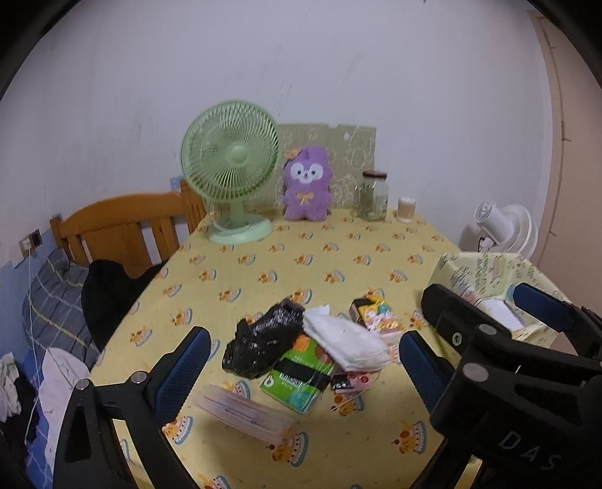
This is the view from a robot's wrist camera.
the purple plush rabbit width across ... 127 mm.
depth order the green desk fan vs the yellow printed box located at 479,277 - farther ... The green desk fan.
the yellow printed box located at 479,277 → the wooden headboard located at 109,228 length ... 1147 mm.
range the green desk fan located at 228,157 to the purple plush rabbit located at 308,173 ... 271 mm.
